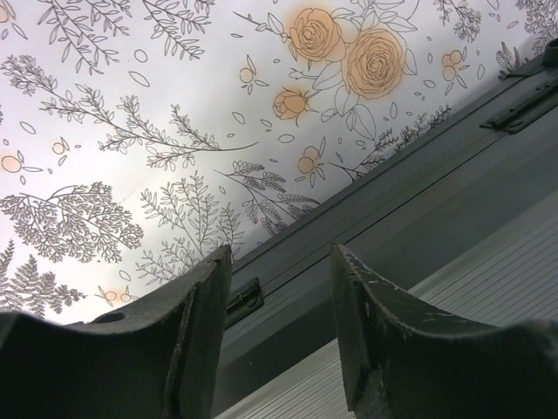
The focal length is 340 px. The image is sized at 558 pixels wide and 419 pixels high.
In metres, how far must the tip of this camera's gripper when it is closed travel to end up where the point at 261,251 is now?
0.064

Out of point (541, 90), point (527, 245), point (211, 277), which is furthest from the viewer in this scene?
point (541, 90)

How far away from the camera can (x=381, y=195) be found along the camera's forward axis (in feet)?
0.613

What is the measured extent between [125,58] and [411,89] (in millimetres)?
167

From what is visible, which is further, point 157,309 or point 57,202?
point 57,202

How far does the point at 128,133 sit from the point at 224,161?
0.055m

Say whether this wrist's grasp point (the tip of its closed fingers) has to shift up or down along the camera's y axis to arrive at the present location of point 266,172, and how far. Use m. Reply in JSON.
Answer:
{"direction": "up", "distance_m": 0.043}

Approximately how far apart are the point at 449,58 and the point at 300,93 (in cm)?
9.7

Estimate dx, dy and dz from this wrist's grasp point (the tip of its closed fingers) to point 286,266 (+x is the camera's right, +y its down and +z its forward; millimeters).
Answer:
(3, 10, 33)

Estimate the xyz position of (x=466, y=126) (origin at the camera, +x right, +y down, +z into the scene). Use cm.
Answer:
(10.4, -4.8, 19.4)

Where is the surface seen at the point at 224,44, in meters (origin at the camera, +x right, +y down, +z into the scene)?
(-0.032, -0.089, 0.183)

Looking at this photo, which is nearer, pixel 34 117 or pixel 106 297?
pixel 34 117

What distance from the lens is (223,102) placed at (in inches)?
7.59

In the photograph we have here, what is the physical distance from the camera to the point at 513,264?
0.147 metres

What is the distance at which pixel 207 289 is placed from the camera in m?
0.097

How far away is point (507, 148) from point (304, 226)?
112 millimetres

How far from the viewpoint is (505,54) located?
0.217 m

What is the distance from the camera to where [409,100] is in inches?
8.47

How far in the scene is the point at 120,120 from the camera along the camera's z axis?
18.5 centimetres

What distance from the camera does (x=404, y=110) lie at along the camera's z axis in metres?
0.217

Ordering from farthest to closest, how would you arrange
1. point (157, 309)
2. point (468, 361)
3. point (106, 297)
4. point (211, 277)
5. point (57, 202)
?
1. point (106, 297)
2. point (57, 202)
3. point (211, 277)
4. point (157, 309)
5. point (468, 361)

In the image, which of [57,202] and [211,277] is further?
[57,202]

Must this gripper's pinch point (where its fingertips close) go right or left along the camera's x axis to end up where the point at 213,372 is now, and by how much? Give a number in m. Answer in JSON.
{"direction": "left", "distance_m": 0.019}

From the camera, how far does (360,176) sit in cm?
22.8

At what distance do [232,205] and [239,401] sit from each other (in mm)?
112

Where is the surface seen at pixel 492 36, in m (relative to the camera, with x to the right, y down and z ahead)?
(0.130, -0.109, 0.211)

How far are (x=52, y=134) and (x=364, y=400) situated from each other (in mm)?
194
